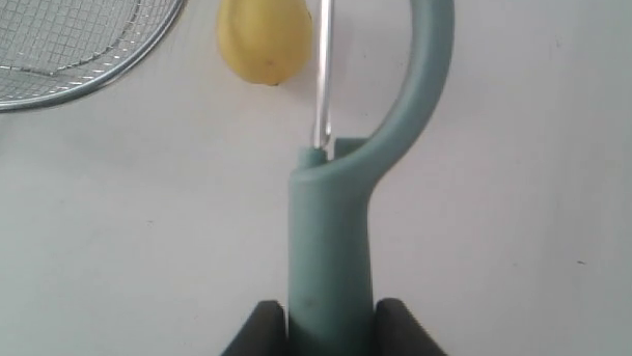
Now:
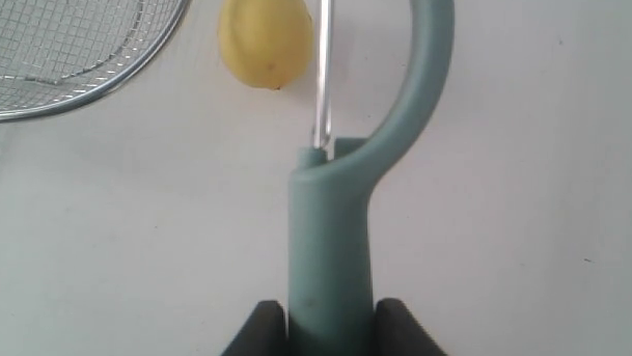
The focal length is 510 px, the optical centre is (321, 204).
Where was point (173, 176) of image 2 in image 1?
[169, 171]
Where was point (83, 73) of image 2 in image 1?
[80, 65]
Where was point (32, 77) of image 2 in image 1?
[28, 68]
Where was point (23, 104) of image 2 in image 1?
[18, 95]
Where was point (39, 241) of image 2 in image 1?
[33, 233]
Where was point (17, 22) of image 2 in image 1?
[13, 12]
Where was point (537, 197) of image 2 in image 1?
[531, 199]
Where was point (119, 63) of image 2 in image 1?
[116, 56]
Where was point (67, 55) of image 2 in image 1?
[64, 46]
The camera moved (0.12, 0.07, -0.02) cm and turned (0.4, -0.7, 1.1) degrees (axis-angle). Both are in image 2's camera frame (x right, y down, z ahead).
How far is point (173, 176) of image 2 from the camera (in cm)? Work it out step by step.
In image 1: (169, 171)
Lens distortion: small
Corrected for the turn = (169, 171) rotated by (-0.4, 0.7, -1.1) degrees = (175, 178)
Disparity in x = 175 - 173 = 2 px, too small to triangulate
Depth by eye ≈ 32.8 cm
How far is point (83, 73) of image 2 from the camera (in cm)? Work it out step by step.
In image 1: (80, 65)
Lens distortion: small
Corrected for the turn = (80, 65) rotated by (-0.4, 0.7, -1.1) degrees = (85, 74)
Disparity in x = 85 - 83 = 2 px, too small to triangulate
Depth by eye ≈ 33.2 cm
